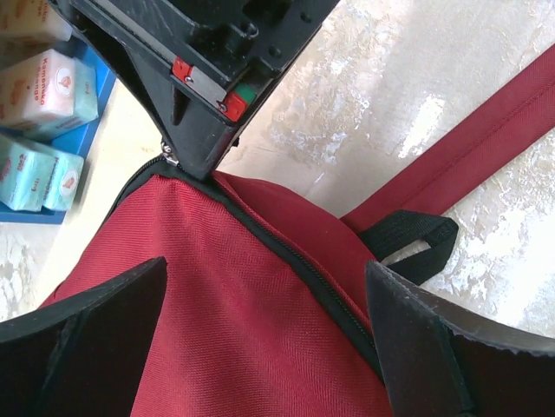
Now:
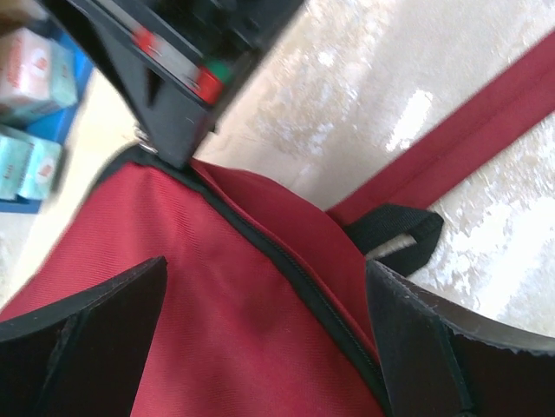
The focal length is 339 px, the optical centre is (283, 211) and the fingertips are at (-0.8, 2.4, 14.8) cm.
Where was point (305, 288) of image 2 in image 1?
[325, 293]
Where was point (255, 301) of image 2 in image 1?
[273, 305]
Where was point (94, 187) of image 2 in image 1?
[122, 199]
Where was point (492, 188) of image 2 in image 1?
[507, 194]
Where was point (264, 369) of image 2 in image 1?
[282, 370]
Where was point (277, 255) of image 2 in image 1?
[295, 261]
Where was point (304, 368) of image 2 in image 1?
[324, 370]
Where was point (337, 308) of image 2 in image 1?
[355, 312]
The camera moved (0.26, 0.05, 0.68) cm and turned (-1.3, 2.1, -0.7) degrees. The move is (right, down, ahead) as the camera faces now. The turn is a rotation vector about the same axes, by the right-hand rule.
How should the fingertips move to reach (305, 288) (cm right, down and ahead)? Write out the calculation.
Match in image 1: (325, 293)
Lens distortion: small
Corrected for the turn = (325, 293) rotated by (1.3, -2.1, 0.7) degrees = (311, 285)
Parallax in x = 311 − 305 = 6 px, too small to triangulate
Estimated depth ≈ 15.5 cm
Right of the camera = (x − centre x) × depth / focal length = (305 − 283) × 15.5 / 339 = 1.0 cm
Down from the camera = (y − centre y) × depth / focal length = (288 − 211) × 15.5 / 339 = 3.5 cm
Offset = (right, down, depth) − fingertips = (1.0, 3.5, 15.5) − (-0.8, 2.4, 14.8) = (1.8, 1.1, 0.7) cm
Would the fingertips close on that exact spot? maybe
